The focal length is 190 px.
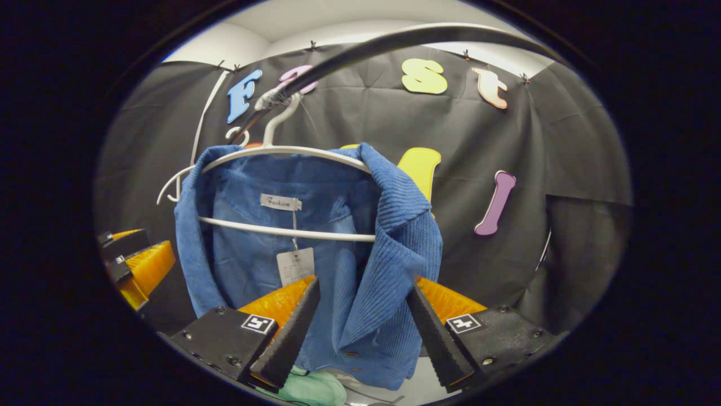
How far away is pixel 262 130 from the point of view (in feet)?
1.852

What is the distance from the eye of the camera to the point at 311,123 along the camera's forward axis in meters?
0.575

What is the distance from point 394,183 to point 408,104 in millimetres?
622

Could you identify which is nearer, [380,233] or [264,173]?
[380,233]

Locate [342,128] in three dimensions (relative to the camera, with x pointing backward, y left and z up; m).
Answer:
(-0.581, 0.068, 0.313)

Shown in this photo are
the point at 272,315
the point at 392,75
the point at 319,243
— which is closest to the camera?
the point at 272,315

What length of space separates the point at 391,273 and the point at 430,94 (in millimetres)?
757

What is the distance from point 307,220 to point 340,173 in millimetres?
69

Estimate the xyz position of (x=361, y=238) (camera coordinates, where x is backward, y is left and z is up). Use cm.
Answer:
(-16.6, 0.0, -3.2)

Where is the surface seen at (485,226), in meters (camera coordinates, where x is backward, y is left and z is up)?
(-0.577, -0.478, -0.085)

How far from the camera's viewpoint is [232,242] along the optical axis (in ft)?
0.650

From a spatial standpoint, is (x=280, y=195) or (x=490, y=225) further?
(x=490, y=225)

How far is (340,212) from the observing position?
7.48 inches

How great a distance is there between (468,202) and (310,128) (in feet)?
2.124

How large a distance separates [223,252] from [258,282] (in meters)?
0.072

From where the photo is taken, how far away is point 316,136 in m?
0.583

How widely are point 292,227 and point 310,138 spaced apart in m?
0.502

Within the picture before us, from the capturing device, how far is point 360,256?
0.638 ft

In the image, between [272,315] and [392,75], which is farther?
[392,75]

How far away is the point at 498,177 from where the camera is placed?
548 mm

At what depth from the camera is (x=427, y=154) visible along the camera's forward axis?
1.902 feet

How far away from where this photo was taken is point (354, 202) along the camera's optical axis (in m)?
0.191

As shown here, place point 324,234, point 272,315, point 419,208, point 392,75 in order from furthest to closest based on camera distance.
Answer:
point 392,75 > point 324,234 > point 419,208 > point 272,315
